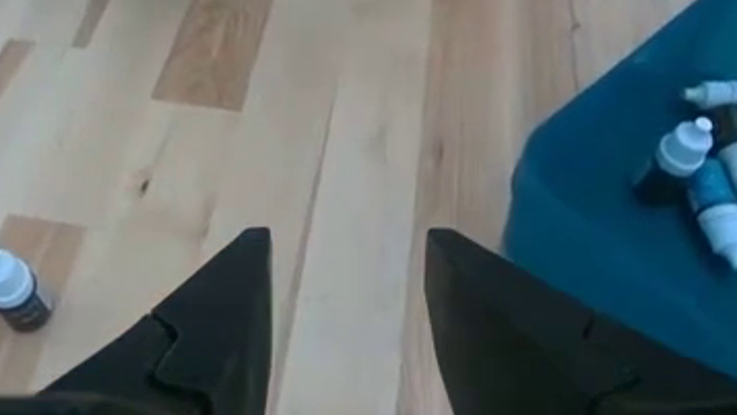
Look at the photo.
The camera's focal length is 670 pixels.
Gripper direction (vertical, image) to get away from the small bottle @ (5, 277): up.
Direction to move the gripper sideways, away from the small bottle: right.
